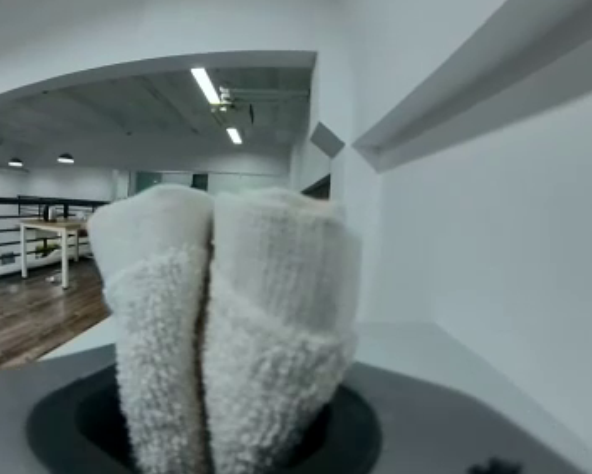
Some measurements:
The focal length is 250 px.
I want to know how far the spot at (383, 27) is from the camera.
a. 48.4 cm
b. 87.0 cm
b. 87.0 cm
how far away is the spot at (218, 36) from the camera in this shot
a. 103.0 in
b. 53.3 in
b. 53.3 in
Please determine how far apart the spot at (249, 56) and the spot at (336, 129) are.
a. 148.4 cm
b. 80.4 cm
b. 80.4 cm
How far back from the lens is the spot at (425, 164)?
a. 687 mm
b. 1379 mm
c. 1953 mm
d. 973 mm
d. 973 mm
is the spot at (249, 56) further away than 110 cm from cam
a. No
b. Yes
b. Yes
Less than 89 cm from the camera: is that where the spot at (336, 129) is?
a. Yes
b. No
b. No
